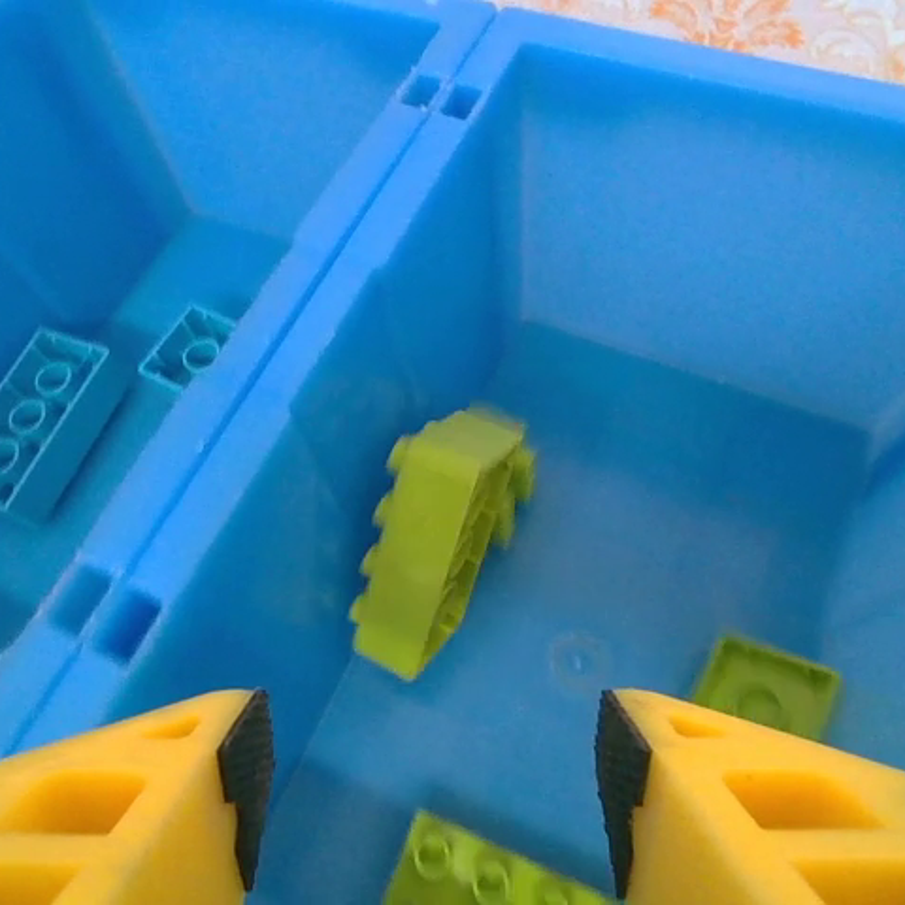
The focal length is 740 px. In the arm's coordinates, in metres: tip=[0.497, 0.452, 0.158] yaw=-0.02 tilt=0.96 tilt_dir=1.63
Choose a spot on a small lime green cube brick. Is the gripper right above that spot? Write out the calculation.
Small lime green cube brick: at (756, 683)
Spot straight below the gripper: (485, 791)
Gap right in the picture ~ 0.076 m
Gap up in the picture ~ 0.026 m
Picture right, in the arm's axes = (cos(yaw), sin(yaw)) = (cos(-0.02), sin(-0.02)) = (1.000, -0.020)
Picture up, in the arm's axes = (-sin(yaw), cos(yaw)) = (0.020, 1.000)
Move = gap right * picture right + gap up * picture up = 0.076 * (1.000, -0.020) + 0.026 * (0.020, 1.000) = (0.077, 0.024) m
Goal = tip + move = (0.497, 0.452) + (0.077, 0.024) = (0.574, 0.476) m
Length of the move = sqrt(0.077**2 + 0.024**2) = 0.081 m
Lined up (within 0.02 m)? 0.081 >= 0.02, so no
